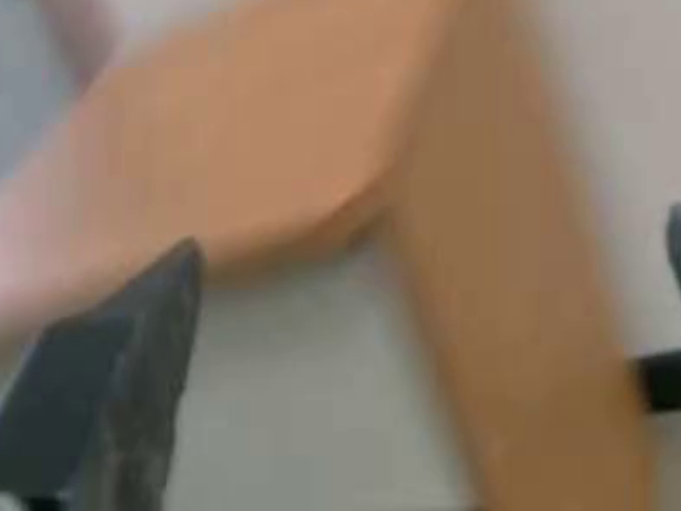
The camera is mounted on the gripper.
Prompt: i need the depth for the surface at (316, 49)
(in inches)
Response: 21.0 in, roughly.

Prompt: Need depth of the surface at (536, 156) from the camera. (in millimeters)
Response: About 593 mm from the camera.

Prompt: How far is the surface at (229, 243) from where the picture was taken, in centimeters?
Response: About 41.2 cm.

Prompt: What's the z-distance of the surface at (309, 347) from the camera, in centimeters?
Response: Around 45.7 cm.

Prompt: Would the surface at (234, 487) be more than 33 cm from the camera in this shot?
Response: Yes.

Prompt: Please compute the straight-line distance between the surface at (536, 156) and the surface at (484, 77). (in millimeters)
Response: 98 mm or so.

